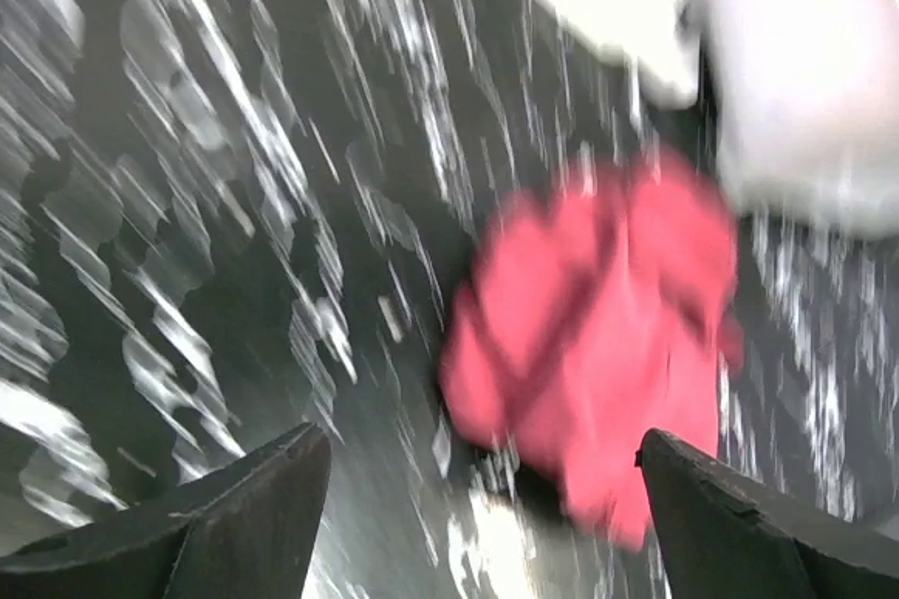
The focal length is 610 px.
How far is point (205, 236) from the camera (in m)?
0.28
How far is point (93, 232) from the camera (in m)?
0.26
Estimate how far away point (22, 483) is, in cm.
22.5
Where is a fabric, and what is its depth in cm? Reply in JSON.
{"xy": [588, 344], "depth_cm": 31.1}
